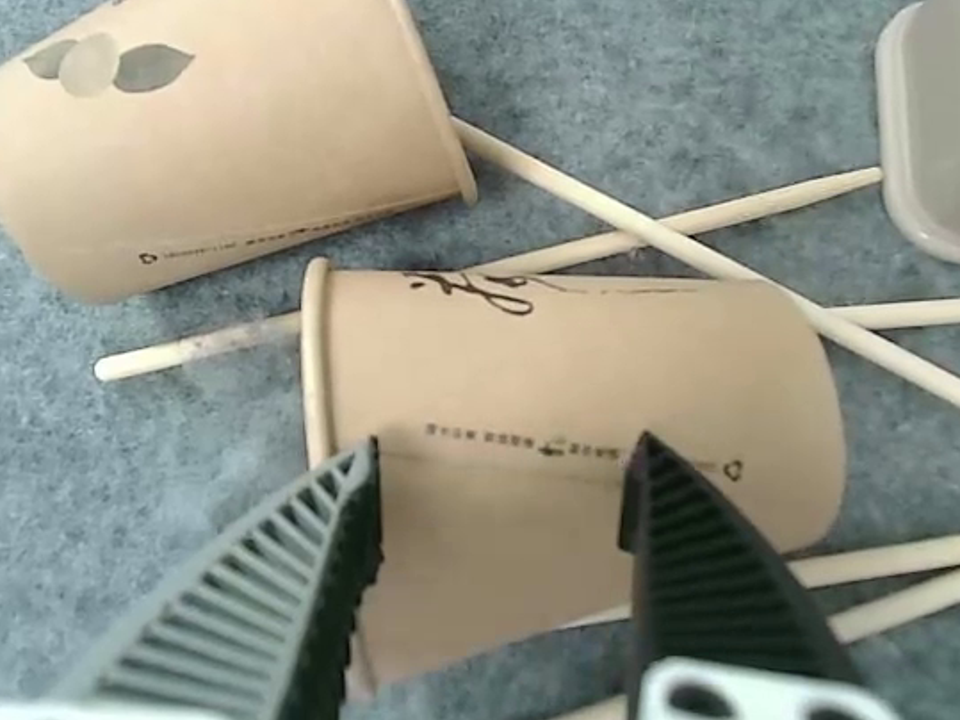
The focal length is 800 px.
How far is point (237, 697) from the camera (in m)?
0.077
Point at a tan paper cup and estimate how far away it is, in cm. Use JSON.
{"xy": [508, 394], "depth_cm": 13.5}
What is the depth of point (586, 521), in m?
0.137
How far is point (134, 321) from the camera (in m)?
0.186
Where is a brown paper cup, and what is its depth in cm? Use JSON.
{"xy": [243, 109], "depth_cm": 15.0}
